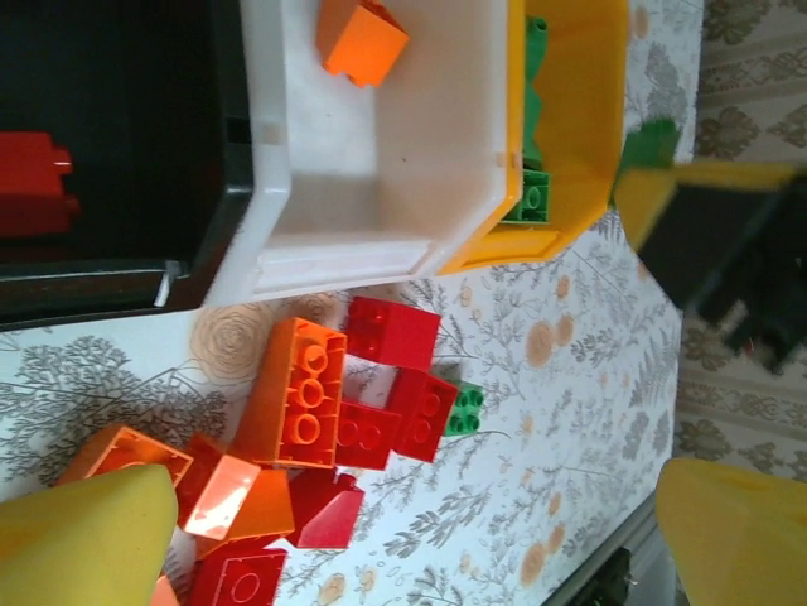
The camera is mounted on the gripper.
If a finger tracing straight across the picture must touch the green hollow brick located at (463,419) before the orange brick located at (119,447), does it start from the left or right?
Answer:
right
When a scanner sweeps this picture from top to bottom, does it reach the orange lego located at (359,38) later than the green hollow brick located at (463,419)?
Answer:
no
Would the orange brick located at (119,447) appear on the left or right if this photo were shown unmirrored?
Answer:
left
